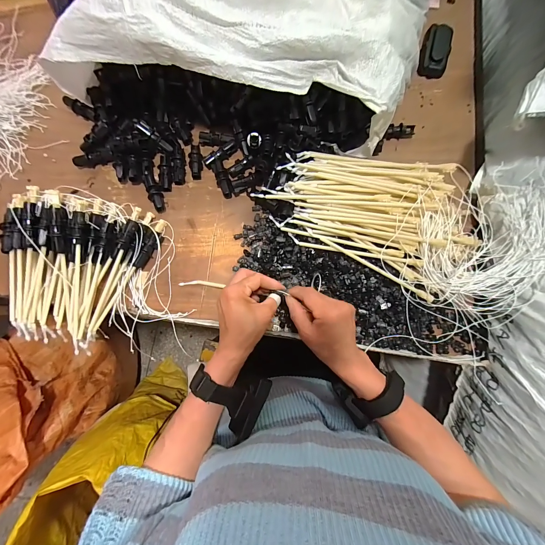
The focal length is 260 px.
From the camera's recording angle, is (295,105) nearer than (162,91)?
Yes

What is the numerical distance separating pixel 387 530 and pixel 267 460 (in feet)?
0.33

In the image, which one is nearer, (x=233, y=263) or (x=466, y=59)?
(x=233, y=263)

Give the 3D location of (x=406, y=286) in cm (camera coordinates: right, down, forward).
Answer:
(21.5, 2.2, 42.2)

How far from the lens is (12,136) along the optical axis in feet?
1.54

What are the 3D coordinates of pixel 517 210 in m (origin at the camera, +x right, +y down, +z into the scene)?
(0.368, -0.093, 0.394)

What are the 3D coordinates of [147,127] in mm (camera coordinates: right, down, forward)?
(-216, -250, 454)

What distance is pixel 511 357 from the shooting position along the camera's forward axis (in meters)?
0.41

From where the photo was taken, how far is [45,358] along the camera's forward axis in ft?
2.40

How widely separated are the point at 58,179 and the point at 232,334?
43.9 cm

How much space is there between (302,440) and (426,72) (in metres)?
0.66

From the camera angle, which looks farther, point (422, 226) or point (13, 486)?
point (13, 486)

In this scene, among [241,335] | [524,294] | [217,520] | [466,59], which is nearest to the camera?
[217,520]

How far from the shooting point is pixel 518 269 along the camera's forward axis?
0.39 metres

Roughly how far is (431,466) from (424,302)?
22.3 centimetres

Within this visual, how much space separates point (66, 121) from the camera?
48.9cm

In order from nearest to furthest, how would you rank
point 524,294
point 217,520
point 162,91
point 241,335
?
point 217,520 → point 241,335 → point 524,294 → point 162,91

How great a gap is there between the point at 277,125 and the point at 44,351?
0.84 m

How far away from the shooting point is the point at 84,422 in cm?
70.6

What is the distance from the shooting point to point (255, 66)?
1.145ft

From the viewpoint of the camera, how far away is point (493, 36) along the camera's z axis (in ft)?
1.73

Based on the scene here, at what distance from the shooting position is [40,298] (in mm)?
403

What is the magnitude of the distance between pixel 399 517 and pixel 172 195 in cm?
49.9
